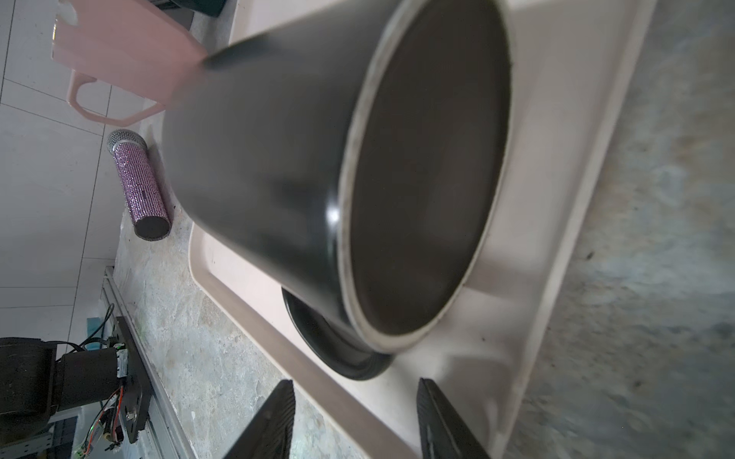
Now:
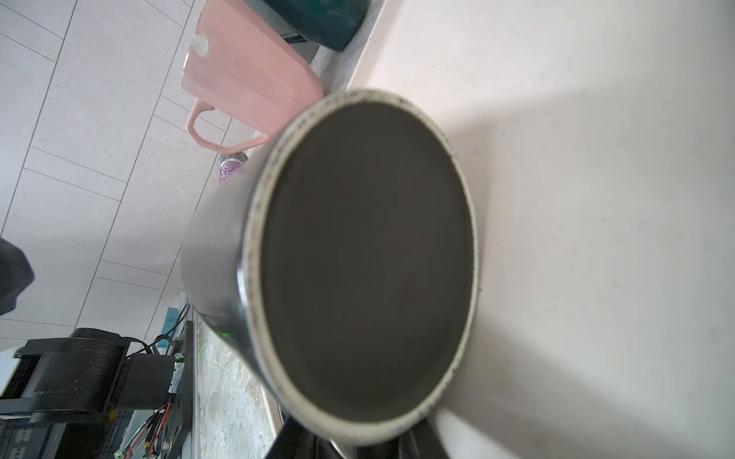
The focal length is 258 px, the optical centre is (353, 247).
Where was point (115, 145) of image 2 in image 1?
out of view
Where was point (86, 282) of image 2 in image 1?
out of view
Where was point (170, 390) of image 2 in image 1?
[119, 375]
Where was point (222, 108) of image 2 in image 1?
[105, 78]
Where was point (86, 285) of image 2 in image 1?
out of view
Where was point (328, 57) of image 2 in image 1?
[206, 23]
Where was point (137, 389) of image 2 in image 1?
[82, 381]
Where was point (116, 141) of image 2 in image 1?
out of view
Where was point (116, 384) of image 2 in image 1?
[55, 383]
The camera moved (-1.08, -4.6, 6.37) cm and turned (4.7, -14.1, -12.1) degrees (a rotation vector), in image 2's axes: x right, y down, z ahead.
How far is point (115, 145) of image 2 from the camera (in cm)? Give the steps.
Match in image 1: out of view, so can't triangulate
Depth ≈ 49.0 cm
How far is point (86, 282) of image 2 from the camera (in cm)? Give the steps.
Match in image 1: out of view, so can't triangulate
Depth ≈ 53.7 cm
